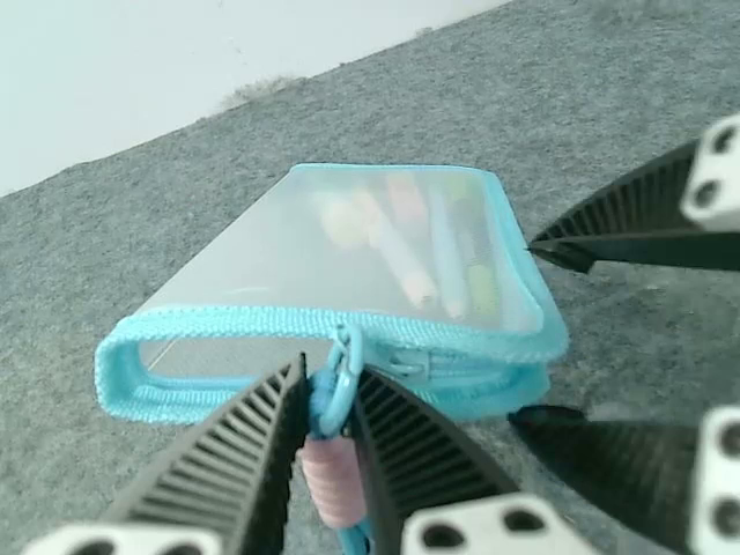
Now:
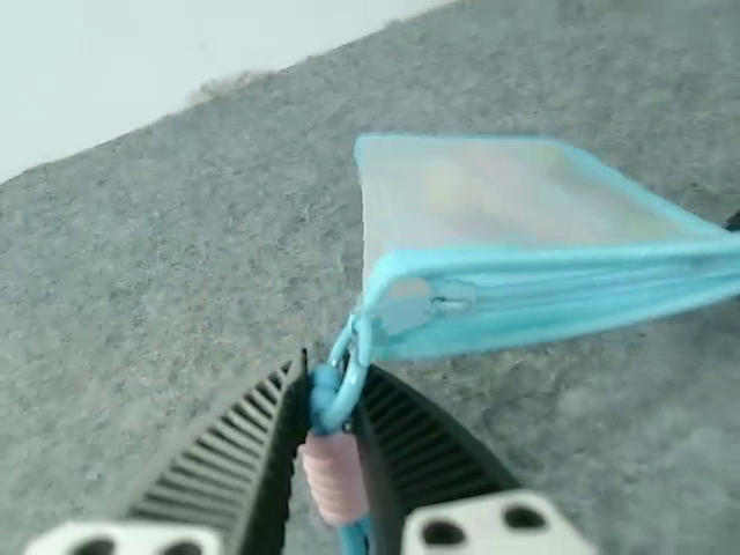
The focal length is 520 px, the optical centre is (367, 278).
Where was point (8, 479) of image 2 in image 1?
[41, 469]
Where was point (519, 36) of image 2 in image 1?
[553, 46]
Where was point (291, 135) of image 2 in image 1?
[323, 141]
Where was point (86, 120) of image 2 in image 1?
[124, 122]
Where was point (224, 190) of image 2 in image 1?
[256, 193]
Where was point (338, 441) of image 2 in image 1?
moved
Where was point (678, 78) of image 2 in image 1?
[714, 92]
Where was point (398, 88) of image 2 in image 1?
[429, 96]
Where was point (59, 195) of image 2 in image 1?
[96, 194]
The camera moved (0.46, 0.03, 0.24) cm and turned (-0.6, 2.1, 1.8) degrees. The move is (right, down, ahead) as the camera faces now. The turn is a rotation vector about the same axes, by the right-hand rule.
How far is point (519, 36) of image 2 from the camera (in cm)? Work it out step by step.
Match in image 1: (553, 46)
Lens distortion: small
With the camera's turn undone = (553, 46) rotated by (0.6, -2.1, -1.8) degrees = (525, 37)
Disparity in x = 525 − 519 = 6 px, too small to triangulate
Depth ≈ 36.9 cm
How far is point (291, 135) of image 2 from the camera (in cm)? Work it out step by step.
Match in image 1: (323, 141)
Lens distortion: small
With the camera's turn undone = (323, 141) rotated by (0.6, -2.1, -1.8) degrees = (299, 136)
Disparity in x = 299 − 291 = 8 px, too small to triangulate
Depth ≈ 35.0 cm
